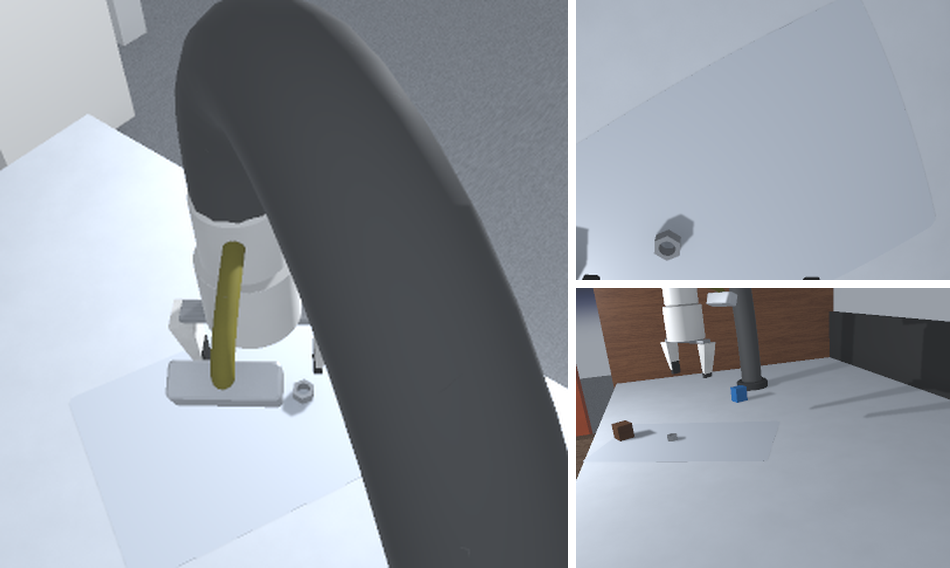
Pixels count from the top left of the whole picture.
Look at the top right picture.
Is the surface at <749, 228> less than 200 millimetres from the camera?
A) Yes
B) No
B
From where this photo was taken, how far away is the nut at pixel <664, 251>?
A) 260 millimetres
B) 150 millimetres
A
Can you tell if the surface at <708, 224> is closer to the camera than the surface at <605, 56>?
A) Yes
B) No
B
What is the true 3D distance from the nut at pixel <664, 251> to the surface at <664, 175>?
A) 30 millimetres
B) 15 millimetres
C) 61 millimetres
C
